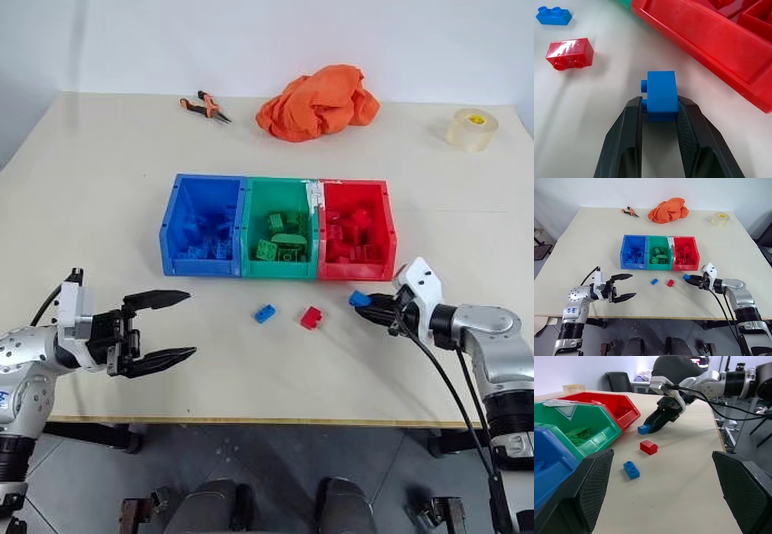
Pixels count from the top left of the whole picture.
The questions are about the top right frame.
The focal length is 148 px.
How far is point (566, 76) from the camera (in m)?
0.13
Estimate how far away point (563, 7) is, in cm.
19.1
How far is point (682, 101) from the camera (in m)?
0.08
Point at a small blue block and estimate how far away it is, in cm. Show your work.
Location: (662, 96)
Edges: (657, 71), (661, 121)
Size in the image = √((661 - 657)² + (121 - 71)²) = 50 px
True size ≈ 3.1 cm
Depth = focal length · true size / size in the image = 148 · 3.1 / 50 = 9.2 cm
